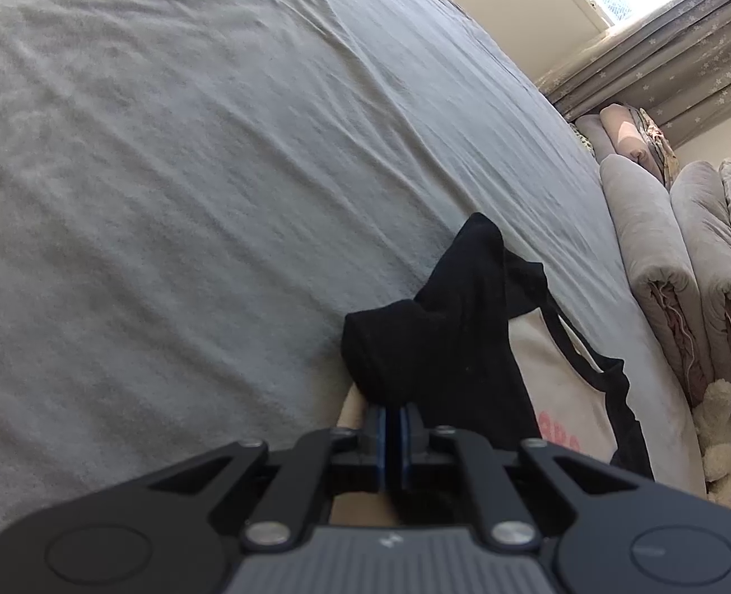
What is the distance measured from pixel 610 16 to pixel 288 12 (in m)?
2.367

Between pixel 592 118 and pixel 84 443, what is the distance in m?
2.380

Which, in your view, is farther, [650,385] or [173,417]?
[650,385]

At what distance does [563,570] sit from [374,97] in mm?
331

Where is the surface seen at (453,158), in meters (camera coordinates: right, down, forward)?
(0.077, -0.124, 0.353)

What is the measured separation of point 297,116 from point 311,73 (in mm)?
64

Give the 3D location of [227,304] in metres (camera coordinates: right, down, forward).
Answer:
(-0.052, 0.003, 0.153)

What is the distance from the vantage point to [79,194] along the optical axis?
0.126m

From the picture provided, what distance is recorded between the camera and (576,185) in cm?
72.6

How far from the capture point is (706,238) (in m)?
0.660

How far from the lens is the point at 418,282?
241 millimetres

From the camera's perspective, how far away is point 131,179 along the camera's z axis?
0.145m

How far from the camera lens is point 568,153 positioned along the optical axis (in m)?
0.861

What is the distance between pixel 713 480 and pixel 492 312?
760mm

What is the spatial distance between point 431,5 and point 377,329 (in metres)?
0.871

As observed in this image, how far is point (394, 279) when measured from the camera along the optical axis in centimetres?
22.7

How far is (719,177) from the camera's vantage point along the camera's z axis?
82.1 centimetres

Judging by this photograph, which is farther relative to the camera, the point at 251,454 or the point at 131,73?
the point at 131,73

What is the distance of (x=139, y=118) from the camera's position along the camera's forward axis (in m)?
0.159

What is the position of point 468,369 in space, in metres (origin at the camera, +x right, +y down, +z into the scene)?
(0.052, 0.037, 0.204)

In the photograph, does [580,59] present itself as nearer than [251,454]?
No

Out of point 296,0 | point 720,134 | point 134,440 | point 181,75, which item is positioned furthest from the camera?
point 720,134

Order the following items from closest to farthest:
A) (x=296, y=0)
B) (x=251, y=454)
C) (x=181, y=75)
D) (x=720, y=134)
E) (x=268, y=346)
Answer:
1. (x=251, y=454)
2. (x=268, y=346)
3. (x=181, y=75)
4. (x=296, y=0)
5. (x=720, y=134)
